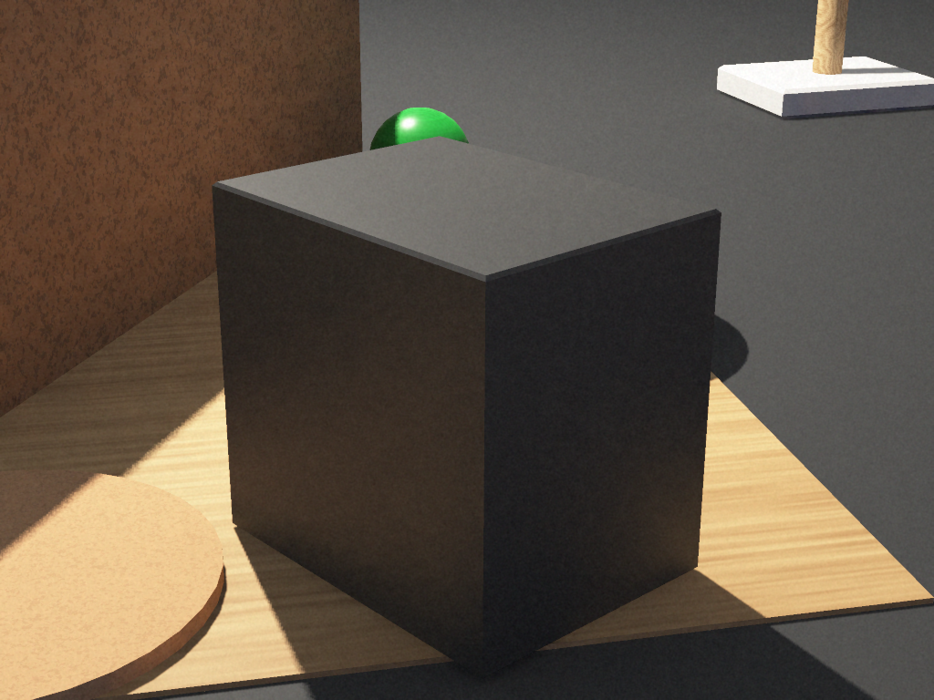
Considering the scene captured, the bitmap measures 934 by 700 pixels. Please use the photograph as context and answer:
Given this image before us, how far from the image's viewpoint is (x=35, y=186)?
0.403m

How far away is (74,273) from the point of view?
426 mm

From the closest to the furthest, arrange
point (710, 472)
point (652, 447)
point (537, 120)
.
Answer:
point (652, 447) → point (710, 472) → point (537, 120)

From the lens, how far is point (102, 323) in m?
0.445

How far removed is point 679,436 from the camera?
0.306 meters

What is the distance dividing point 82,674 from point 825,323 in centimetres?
27.5

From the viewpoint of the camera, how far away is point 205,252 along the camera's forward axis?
50.5 cm

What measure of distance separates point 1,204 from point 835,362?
0.238 m

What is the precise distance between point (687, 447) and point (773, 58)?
24.80 inches

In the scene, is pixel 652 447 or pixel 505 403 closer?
pixel 505 403

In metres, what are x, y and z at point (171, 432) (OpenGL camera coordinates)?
(-0.077, -0.021, -0.390)

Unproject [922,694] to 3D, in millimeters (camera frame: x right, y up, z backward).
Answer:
(86, -65, -284)

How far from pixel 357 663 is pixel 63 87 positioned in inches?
7.87

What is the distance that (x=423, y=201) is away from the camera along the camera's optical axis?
0.299 meters

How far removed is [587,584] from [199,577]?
0.081m

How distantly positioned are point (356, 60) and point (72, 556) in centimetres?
34.1

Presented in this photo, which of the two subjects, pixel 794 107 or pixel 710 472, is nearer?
pixel 710 472

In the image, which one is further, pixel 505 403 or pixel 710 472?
pixel 710 472

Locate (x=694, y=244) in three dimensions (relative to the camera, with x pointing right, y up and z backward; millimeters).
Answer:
(44, 21, -292)

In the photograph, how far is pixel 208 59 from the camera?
491 millimetres

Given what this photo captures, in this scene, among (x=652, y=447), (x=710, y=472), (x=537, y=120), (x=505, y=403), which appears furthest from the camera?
(x=537, y=120)

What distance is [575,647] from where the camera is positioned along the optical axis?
0.298 metres

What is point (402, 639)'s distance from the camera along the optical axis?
0.980 feet
